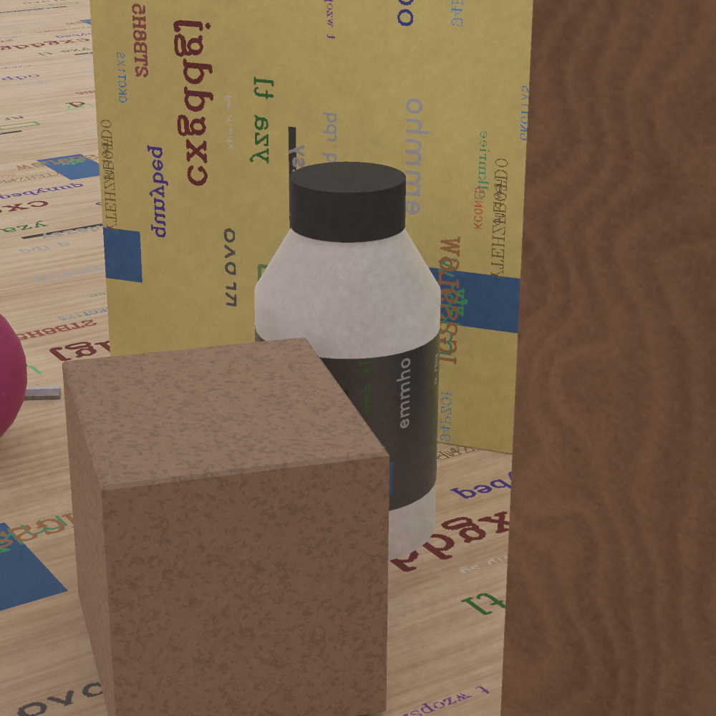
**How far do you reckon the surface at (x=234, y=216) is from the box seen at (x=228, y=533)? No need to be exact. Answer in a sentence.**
My estimate is 18 cm.

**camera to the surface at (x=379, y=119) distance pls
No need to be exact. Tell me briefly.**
Roughly 46 cm from the viewpoint.

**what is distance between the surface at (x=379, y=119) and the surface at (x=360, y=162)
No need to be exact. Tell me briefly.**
About 5 cm apart.

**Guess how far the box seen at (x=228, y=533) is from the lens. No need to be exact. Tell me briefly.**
33 cm from the camera.

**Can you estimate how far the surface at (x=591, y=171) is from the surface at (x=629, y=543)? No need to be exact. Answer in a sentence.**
It comes to 6 cm.

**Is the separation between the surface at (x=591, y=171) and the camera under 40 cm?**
yes

